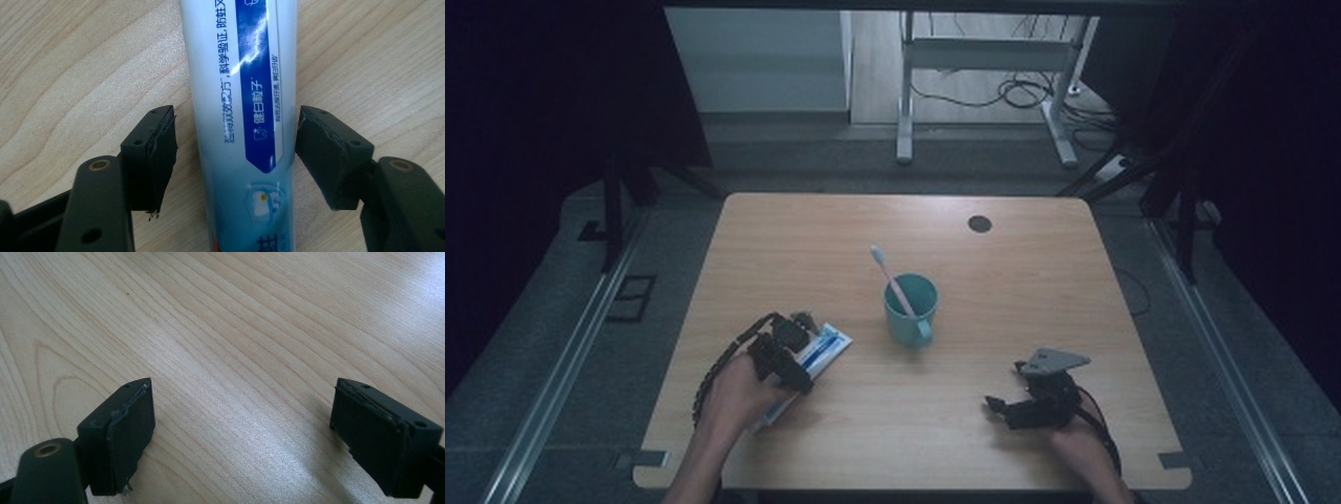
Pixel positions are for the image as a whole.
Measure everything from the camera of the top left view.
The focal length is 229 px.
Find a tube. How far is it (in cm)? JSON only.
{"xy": [238, 89], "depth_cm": 8.0}
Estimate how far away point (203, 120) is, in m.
0.087
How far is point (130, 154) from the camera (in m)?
0.069
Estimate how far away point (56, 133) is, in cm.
11.1
